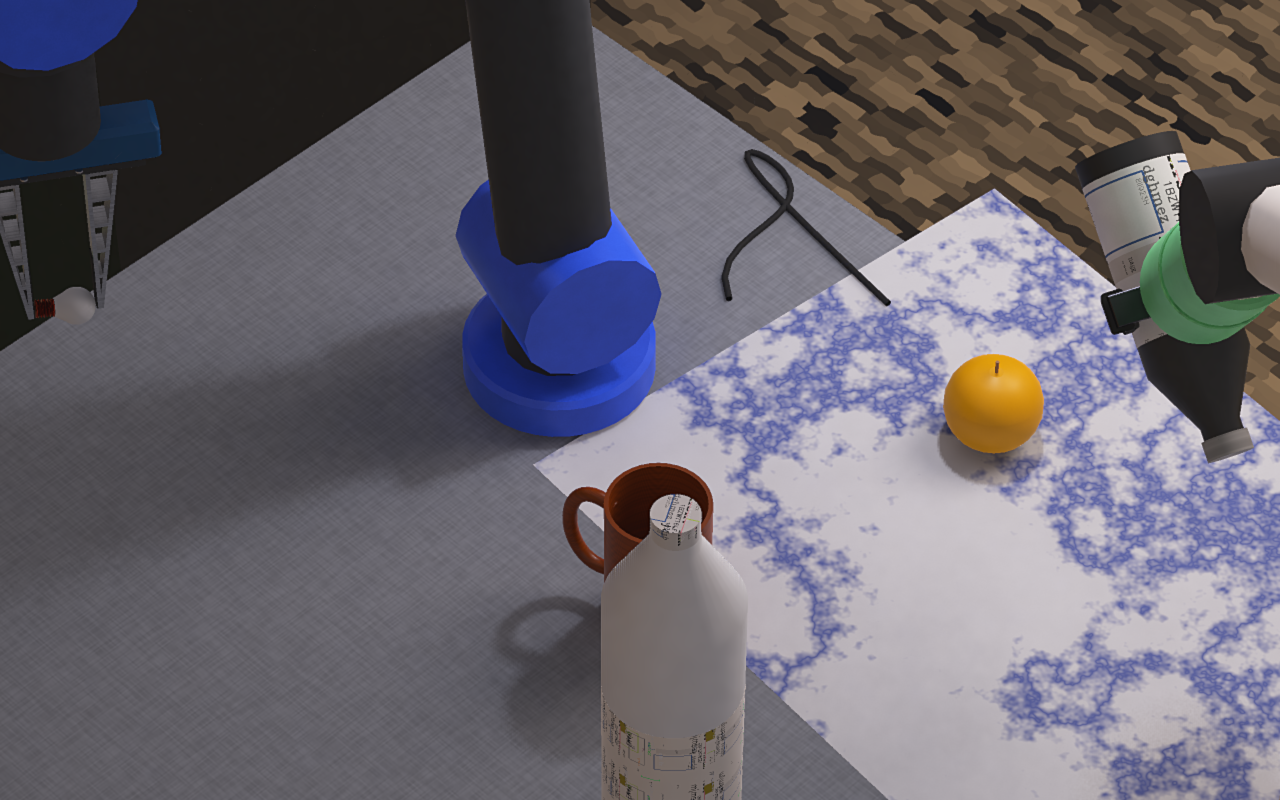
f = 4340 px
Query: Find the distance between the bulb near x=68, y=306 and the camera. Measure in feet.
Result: 9.0 feet
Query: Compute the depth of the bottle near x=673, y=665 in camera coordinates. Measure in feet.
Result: 8.4 feet
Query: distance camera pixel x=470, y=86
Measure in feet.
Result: 10.6 feet
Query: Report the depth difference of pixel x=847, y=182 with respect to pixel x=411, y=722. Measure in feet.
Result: 5.5 feet
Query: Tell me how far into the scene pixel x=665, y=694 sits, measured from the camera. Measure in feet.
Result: 8.5 feet
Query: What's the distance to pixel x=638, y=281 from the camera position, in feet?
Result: 9.6 feet
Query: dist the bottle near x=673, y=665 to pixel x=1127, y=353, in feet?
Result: 2.0 feet
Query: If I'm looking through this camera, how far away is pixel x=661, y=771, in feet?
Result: 8.7 feet
